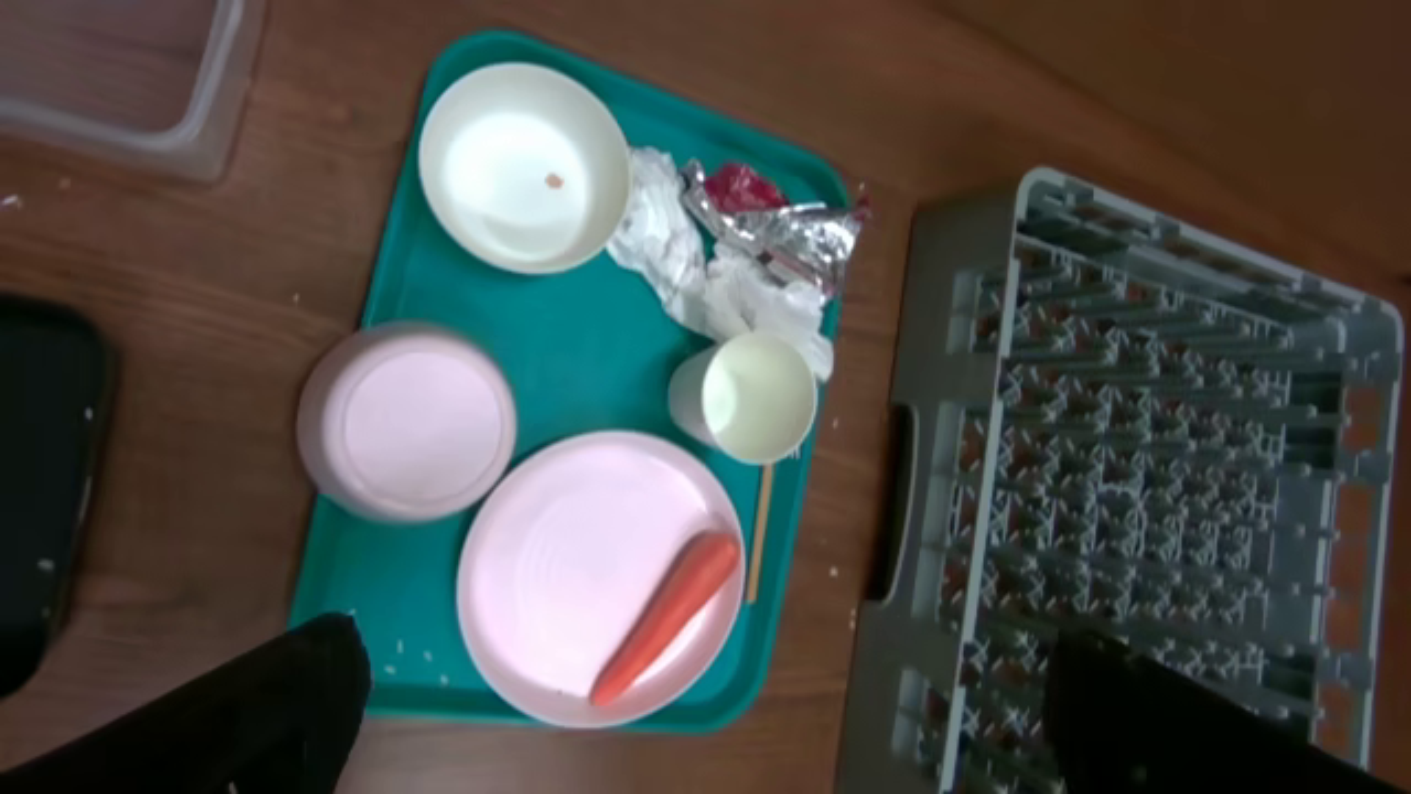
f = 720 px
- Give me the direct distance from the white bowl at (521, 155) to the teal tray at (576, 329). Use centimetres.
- Best guess: 11.1 centimetres.
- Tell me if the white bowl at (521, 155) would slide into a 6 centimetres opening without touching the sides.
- No
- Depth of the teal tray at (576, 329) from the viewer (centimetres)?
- Looks like 46.1 centimetres.
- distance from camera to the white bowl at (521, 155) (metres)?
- It's 0.439 metres away.
